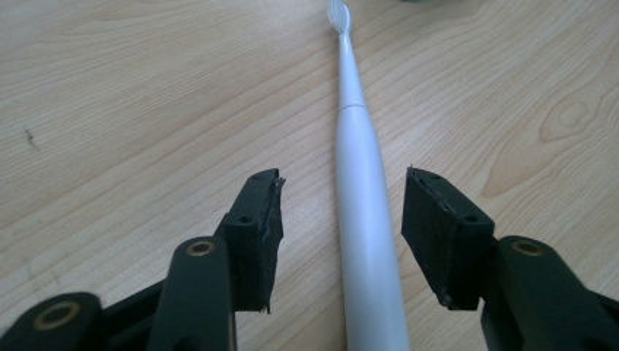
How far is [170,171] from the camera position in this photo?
0.17 meters

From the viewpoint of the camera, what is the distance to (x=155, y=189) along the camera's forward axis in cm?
16.3

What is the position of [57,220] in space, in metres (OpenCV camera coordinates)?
(-0.124, 0.022, 0.155)

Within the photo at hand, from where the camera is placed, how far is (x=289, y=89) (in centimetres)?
19.1

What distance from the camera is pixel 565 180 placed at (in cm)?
17.8

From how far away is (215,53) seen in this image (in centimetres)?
19.9

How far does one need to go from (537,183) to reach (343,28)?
0.472 feet

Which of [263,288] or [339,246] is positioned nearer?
[263,288]

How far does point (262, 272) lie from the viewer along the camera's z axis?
76 millimetres

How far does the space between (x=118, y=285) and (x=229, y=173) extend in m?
0.07

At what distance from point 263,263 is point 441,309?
11.1 centimetres

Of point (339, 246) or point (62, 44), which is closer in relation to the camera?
point (339, 246)

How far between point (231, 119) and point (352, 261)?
0.10 m

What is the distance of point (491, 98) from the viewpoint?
0.20 meters

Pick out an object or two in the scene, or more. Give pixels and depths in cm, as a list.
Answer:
- toothbrush handle (365, 220): 14.2 cm

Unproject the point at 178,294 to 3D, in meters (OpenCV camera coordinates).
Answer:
(-0.024, 0.022, 0.058)

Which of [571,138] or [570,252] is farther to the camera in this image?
[571,138]

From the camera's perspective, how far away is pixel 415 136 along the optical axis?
0.603 feet
